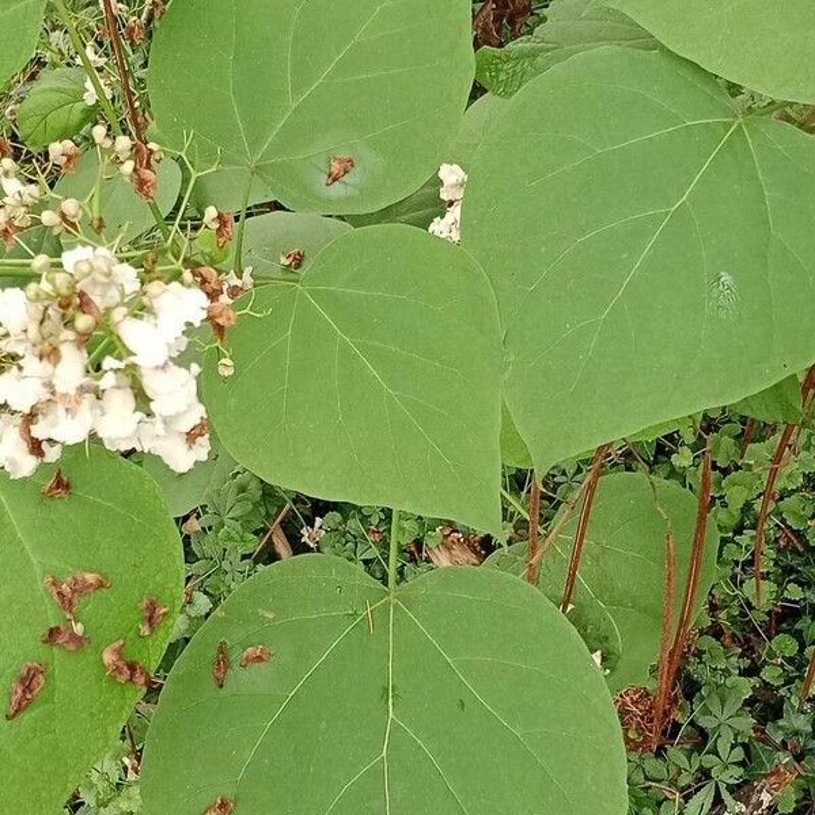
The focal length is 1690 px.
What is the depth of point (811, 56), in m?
0.709
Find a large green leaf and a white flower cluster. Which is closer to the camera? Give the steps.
Large green leaf: pixel (372, 378), depth: about 73.6 cm
White flower cluster: pixel (453, 203), depth: about 87.0 cm
Compare the depths: 73.6 < 87.0
Answer: large green leaf
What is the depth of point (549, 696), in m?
0.778
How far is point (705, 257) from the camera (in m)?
0.715
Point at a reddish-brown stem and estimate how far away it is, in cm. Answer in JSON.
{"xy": [694, 567], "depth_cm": 92.0}
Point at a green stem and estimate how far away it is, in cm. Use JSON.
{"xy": [393, 553], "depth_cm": 83.5}
